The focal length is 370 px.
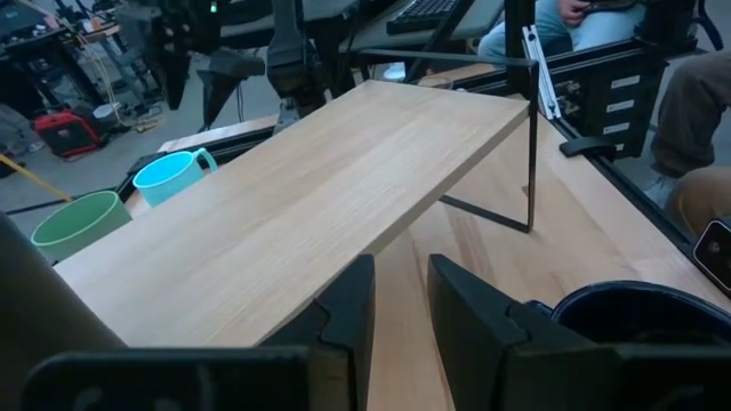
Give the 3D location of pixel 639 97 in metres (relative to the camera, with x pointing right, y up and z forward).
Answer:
(0.478, 0.198, 0.646)

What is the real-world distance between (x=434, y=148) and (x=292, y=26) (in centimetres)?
43.8

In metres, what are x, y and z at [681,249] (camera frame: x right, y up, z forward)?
(0.282, -0.036, 0.330)

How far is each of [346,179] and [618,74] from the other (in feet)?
1.963

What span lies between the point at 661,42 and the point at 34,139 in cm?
550.8

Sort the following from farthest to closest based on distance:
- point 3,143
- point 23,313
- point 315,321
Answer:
point 3,143 > point 23,313 > point 315,321

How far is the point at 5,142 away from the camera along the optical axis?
3.916m

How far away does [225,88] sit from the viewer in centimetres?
44.1

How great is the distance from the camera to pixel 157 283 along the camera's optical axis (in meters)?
0.233

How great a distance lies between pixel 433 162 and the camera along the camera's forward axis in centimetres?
26.6

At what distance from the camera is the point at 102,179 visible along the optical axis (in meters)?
3.106

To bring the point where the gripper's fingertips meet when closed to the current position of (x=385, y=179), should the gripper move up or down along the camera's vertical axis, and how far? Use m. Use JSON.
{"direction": "up", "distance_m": 0.040}

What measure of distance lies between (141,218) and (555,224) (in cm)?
39.4

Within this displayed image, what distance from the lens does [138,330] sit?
20.4cm

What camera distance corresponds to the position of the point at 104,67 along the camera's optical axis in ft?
13.679

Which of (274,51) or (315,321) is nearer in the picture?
(315,321)

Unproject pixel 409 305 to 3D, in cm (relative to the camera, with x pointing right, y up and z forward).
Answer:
(3.9, -9.2, 35.2)

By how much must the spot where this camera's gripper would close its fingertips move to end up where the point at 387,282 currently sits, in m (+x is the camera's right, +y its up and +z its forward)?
(0.010, -0.056, 0.270)

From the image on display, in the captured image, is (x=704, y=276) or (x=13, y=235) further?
(x=704, y=276)

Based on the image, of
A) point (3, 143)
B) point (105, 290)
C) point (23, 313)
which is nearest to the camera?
point (23, 313)

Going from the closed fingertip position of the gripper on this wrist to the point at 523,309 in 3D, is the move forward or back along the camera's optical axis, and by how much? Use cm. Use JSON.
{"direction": "back", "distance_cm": 3.9}

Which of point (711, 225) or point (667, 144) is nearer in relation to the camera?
point (711, 225)

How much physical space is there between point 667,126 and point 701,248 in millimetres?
1266

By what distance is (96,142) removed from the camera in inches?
146.38

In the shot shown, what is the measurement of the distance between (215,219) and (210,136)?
24.11 inches

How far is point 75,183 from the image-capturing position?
3.175 metres

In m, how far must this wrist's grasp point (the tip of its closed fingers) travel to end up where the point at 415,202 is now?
0.130
